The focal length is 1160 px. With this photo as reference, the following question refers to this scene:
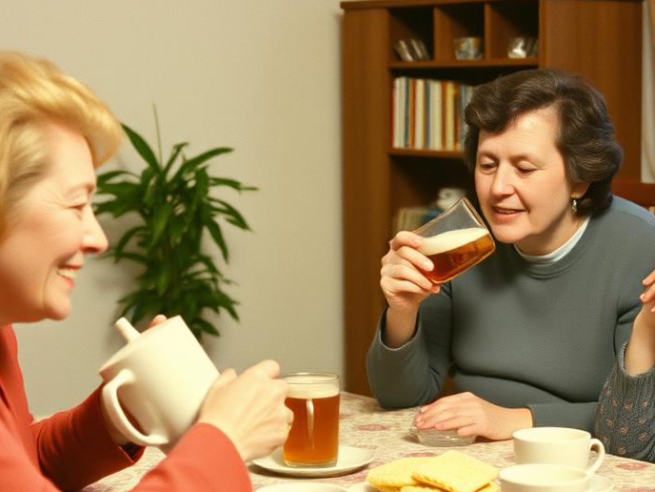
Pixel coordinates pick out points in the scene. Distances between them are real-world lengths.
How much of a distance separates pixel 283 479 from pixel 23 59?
2.04ft

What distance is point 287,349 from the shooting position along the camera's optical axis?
4.31m

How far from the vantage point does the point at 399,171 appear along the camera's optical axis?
425 cm

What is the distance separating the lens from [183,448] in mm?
1083

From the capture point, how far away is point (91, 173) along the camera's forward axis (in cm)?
120

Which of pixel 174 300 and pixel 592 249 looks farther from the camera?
pixel 174 300

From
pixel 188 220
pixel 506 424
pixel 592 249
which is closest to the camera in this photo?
pixel 506 424

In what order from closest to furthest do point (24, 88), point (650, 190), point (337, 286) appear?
point (24, 88) < point (650, 190) < point (337, 286)

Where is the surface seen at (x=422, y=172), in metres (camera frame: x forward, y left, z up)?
(4.33, -0.35, 0.27)

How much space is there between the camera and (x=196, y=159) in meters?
3.78

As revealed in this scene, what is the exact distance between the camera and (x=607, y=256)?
2.04m

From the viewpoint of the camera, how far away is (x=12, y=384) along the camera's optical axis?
1.35 metres

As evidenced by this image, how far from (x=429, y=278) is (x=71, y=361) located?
221cm

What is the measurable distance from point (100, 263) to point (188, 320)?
345 millimetres

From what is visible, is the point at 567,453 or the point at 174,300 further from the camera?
the point at 174,300

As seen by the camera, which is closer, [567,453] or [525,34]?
[567,453]

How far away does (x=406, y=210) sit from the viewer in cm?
422

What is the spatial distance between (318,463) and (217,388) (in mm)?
367

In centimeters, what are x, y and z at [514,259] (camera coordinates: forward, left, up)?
(212, -34, -3)

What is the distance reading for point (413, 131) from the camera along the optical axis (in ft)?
13.5

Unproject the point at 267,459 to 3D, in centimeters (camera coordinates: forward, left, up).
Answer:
(155, 8, -28)

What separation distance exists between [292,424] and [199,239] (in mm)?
2393

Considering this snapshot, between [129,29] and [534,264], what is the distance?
2.16 m
